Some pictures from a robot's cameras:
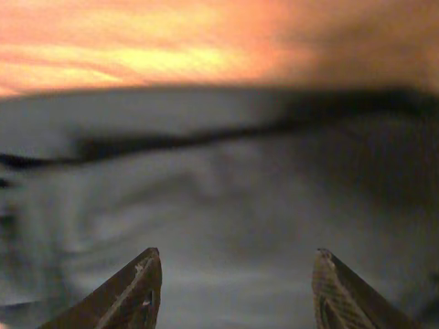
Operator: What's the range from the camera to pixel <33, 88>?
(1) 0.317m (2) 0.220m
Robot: (2) 0.220m
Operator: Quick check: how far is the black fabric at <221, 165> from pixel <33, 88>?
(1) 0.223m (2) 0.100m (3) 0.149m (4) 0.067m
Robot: (3) 0.149m
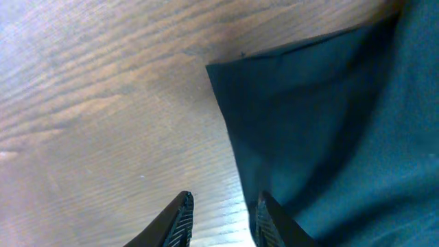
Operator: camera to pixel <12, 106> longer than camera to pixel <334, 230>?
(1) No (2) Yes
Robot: (2) Yes
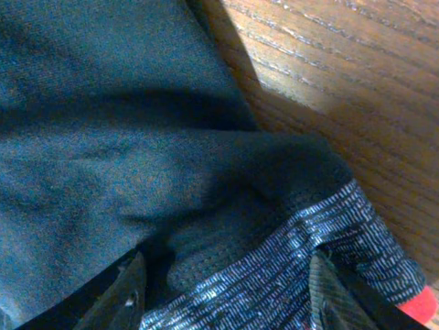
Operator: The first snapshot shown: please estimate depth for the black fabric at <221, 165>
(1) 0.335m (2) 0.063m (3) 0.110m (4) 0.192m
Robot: (4) 0.192m
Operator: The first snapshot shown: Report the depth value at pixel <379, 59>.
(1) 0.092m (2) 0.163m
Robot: (2) 0.163m
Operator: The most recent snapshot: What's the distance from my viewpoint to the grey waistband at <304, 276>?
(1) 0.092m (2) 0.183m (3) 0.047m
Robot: (1) 0.092m
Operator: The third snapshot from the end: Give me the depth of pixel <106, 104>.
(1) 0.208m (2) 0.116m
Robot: (1) 0.208m
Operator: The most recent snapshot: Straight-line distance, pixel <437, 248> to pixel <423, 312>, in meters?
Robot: 0.021m.
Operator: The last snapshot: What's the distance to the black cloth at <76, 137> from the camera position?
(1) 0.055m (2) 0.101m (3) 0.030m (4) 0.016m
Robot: (2) 0.101m
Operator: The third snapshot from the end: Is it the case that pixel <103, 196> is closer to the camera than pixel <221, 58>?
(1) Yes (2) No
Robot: (2) No
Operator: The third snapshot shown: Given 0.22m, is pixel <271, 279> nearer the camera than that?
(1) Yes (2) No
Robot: (1) Yes
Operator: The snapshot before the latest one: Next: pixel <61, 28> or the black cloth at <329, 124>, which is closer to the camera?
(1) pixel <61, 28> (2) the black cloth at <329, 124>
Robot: (2) the black cloth at <329, 124>
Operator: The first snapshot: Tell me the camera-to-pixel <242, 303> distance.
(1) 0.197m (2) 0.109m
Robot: (1) 0.197m
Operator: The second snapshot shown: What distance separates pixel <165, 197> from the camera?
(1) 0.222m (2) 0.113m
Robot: (1) 0.222m
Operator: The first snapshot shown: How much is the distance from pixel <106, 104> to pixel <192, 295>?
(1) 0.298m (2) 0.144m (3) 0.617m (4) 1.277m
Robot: (2) 0.144m
